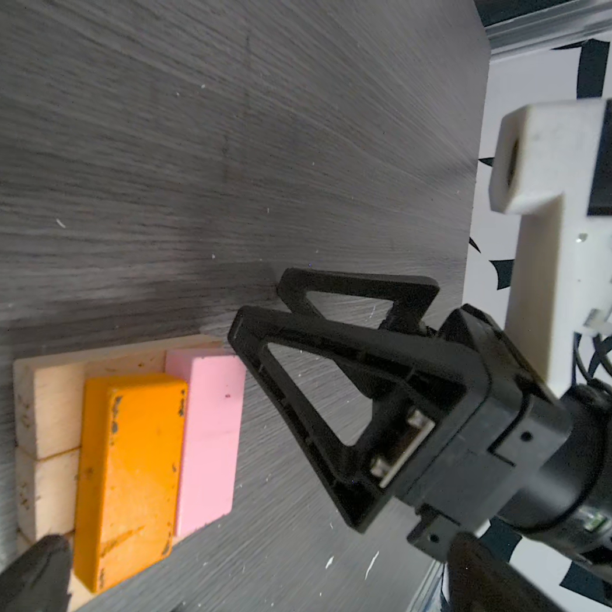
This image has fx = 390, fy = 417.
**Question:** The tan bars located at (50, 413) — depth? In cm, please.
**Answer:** About 11cm.

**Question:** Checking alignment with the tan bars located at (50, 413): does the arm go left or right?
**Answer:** Left, judging by the image.

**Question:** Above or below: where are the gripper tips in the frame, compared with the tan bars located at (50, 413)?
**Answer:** The gripper tips appear below the tan bars located at (50, 413) in the frame.

